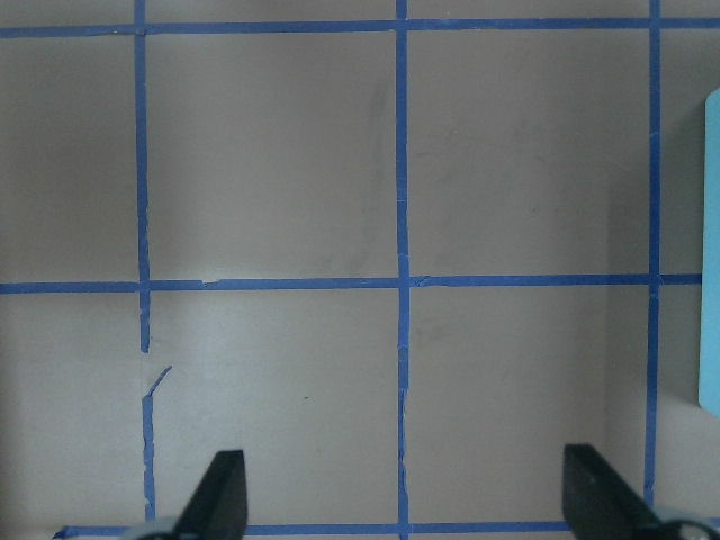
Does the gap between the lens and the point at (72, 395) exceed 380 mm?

yep

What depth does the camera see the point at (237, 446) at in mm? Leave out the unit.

505

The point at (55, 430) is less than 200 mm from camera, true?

nope

